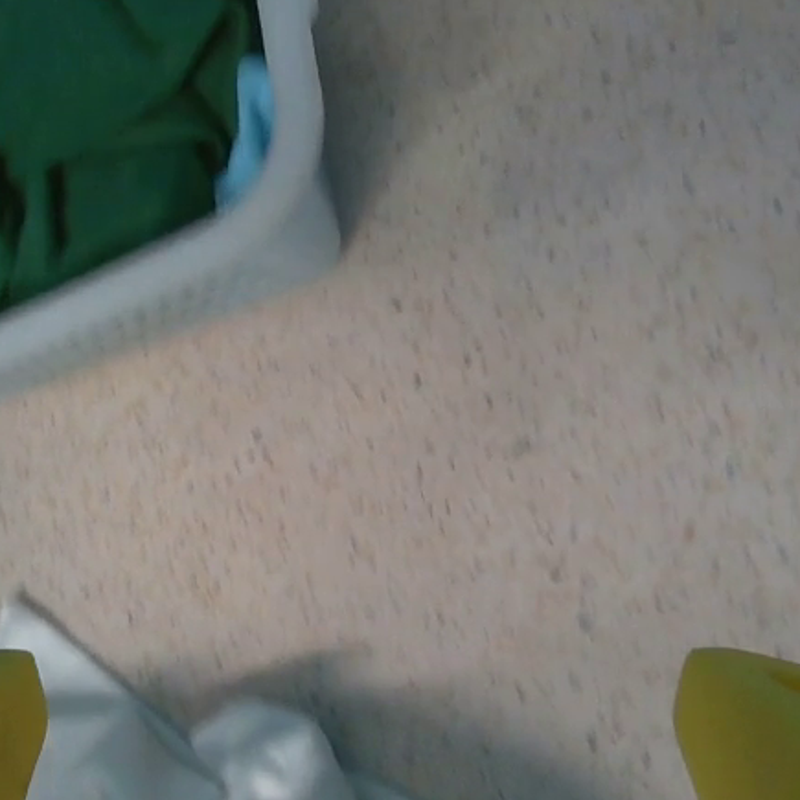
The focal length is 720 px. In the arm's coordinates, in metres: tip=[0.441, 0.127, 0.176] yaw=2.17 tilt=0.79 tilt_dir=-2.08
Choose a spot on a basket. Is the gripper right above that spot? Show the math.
Basket: pixel (179, 282)
Spot straight below the gripper: (560, 622)
Error right in the picture ≈ -0.080 m
Error up in the picture ≈ 0.094 m
Picture right, in the arm's axes = (cos(yaw), sin(yaw)) = (cos(2.17), sin(2.17)) = (-0.564, 0.826)
Picture up, in the arm's axes = (-sin(yaw), cos(yaw)) = (-0.826, -0.564)
Move = error right × picture right + error up × picture up = -0.080 × (-0.564, 0.826) + 0.094 × (-0.826, -0.564) = (-0.033, -0.119) m
Goal = tip + move = (0.441, 0.127) + (-0.033, -0.119) = (0.408, 0.008) m
Distance to move = √((-0.033)² + (-0.119)²) = 0.123 m
Lined up (within 0.02 m)? 0.123 ≥ 0.02, so no
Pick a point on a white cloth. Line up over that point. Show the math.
White cloth: pixel (256, 782)
Spot straight below the gripper: (560, 622)
Error right in the picture ≈ -0.095 m
Error up in the picture ≈ -0.051 m
Picture right, in the arm's axes = (cos(yaw), sin(yaw)) = (cos(2.17), sin(2.17)) = (-0.564, 0.826)
Picture up, in the arm's axes = (-sin(yaw), cos(yaw)) = (-0.826, -0.564)
Move = error right × picture right + error up × picture up = -0.095 × (-0.564, 0.826) + (-0.051) × (-0.826, -0.564) = (0.096, -0.050) m
Goal = tip + move = (0.441, 0.127) + (0.096, -0.050) = (0.537, 0.077) m
Distance to move = √(0.096² + (-0.050)²) = 0.108 m
Lined up to begin with (within 0.02 m)? 0.108 ≥ 0.02, so no
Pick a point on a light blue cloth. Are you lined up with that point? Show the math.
Light blue cloth: pixel (256, 96)
Spot straight below the gripper: (560, 622)
Error right in the picture ≈ -0.067 m
Error up in the picture ≈ 0.162 m
Picture right, in the arm's axes = (cos(yaw), sin(yaw)) = (cos(2.17), sin(2.17)) = (-0.564, 0.826)
Picture up, in the arm's axes = (-sin(yaw), cos(yaw)) = (-0.826, -0.564)
Move = error right × picture right + error up × picture up = -0.067 × (-0.564, 0.826) + 0.162 × (-0.826, -0.564) = (-0.096, -0.147) m
Goal = tip + move = (0.441, 0.127) + (-0.096, -0.147) = (0.345, -0.020) m
Distance to move = √((-0.096)² + (-0.147)²) = 0.176 m
Lined up (within 0.02 m)? 0.176 ≥ 0.02, so no
